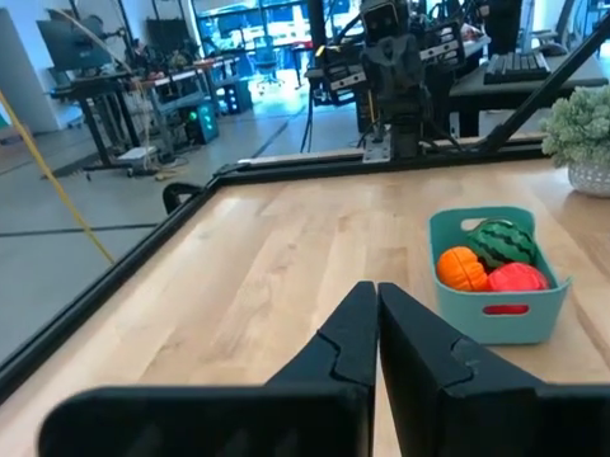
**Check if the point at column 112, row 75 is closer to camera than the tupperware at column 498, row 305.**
No

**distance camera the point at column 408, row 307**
8.7 cm

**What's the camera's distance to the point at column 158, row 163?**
443.3 cm

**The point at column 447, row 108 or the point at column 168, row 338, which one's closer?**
The point at column 168, row 338

